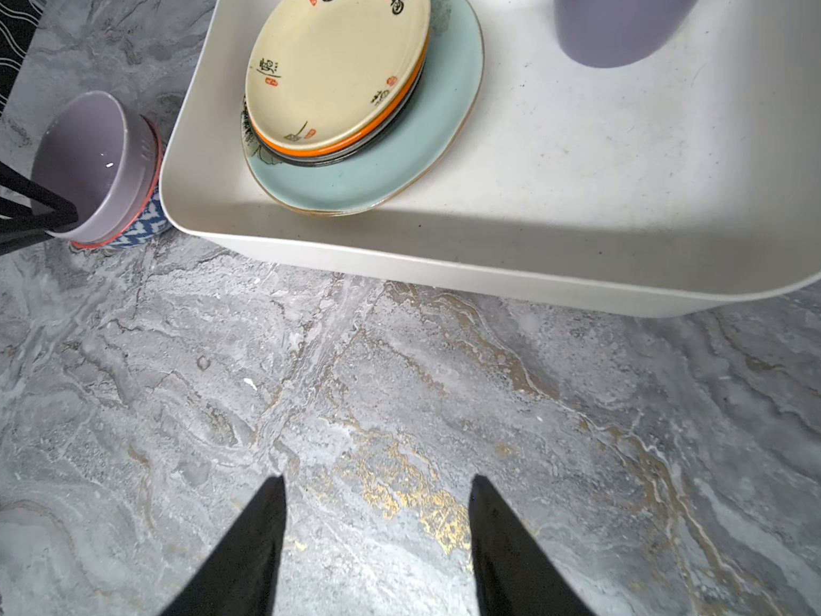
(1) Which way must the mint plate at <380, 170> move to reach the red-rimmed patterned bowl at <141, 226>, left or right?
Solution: left
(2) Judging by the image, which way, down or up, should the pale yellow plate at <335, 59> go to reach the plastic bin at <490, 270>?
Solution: down
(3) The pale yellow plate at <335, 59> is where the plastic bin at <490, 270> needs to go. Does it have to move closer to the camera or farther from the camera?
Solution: farther
